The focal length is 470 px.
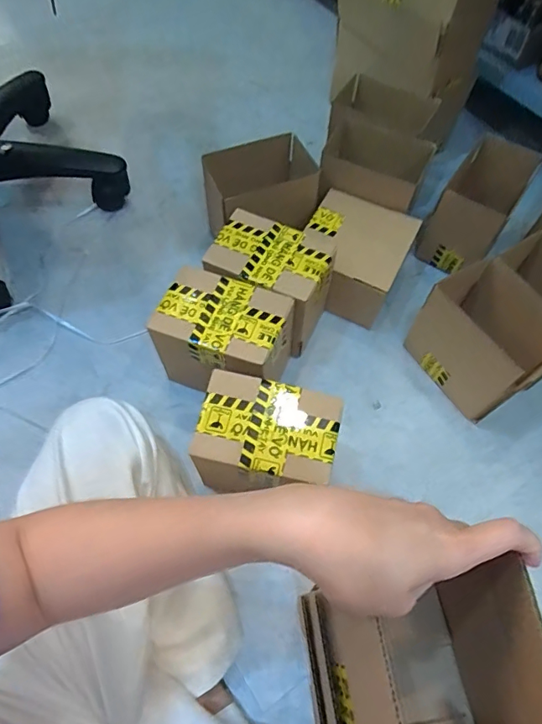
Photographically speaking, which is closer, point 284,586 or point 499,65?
point 284,586

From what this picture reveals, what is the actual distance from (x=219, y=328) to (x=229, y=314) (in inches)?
0.89

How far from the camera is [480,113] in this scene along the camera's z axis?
936 millimetres

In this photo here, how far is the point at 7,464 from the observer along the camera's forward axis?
650mm

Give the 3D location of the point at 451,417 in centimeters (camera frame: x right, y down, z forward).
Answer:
(26.3, 8.1, 67.9)

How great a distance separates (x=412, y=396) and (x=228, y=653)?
412 mm

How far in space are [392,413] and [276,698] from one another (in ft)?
1.248

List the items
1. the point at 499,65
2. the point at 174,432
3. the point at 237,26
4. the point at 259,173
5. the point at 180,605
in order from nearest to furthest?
the point at 180,605, the point at 174,432, the point at 259,173, the point at 499,65, the point at 237,26

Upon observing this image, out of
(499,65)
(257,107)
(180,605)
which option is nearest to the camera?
(180,605)

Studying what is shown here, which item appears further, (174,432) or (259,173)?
(259,173)

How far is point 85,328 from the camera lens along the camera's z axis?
73.3cm

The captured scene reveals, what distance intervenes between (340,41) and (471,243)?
0.466 m

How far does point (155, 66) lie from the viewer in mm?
1071

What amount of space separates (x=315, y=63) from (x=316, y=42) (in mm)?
51

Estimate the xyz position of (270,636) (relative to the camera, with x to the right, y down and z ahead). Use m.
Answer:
(0.000, 0.317, 0.540)

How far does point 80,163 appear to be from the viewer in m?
0.768

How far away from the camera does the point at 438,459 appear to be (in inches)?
25.85

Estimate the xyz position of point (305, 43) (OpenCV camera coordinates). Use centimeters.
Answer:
(7.8, -71.7, 105.3)

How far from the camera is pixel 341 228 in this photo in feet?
2.313

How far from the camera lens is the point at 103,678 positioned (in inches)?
16.57

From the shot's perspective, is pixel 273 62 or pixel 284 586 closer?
pixel 284 586

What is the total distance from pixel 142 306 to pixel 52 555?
1.707 ft

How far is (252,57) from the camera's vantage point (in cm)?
107.5
